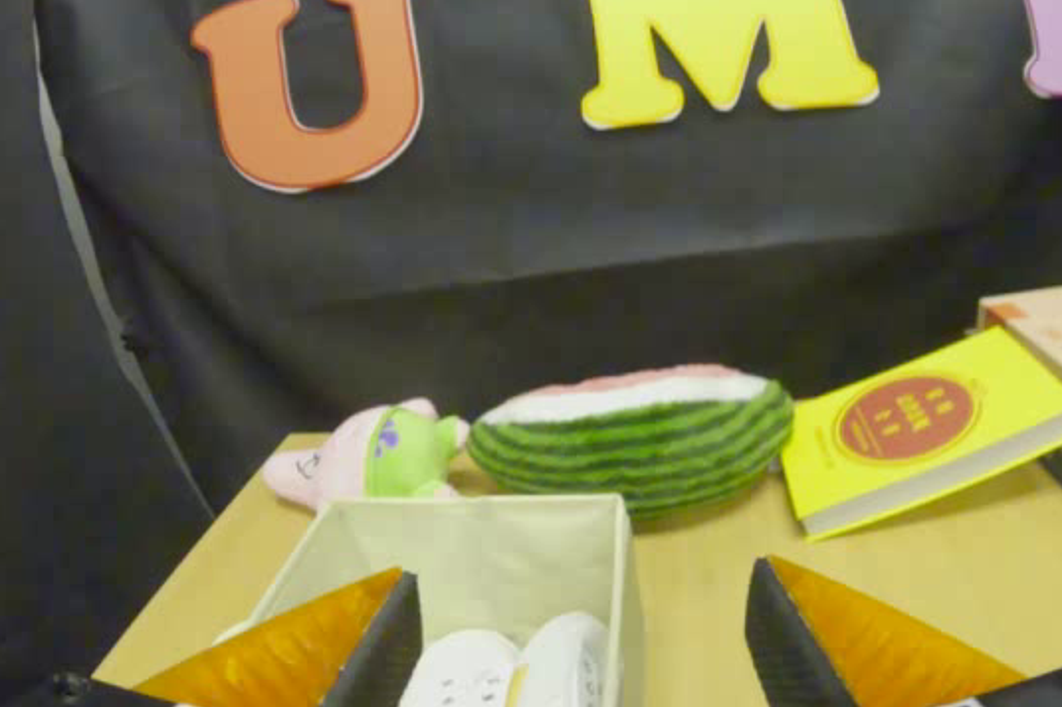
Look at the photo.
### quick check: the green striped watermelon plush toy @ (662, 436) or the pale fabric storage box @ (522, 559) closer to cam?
The pale fabric storage box

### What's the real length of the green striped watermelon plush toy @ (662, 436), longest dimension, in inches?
About 11.0 in

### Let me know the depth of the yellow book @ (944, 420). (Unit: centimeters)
About 50.2 cm

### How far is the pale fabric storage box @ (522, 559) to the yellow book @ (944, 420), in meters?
About 0.398 m

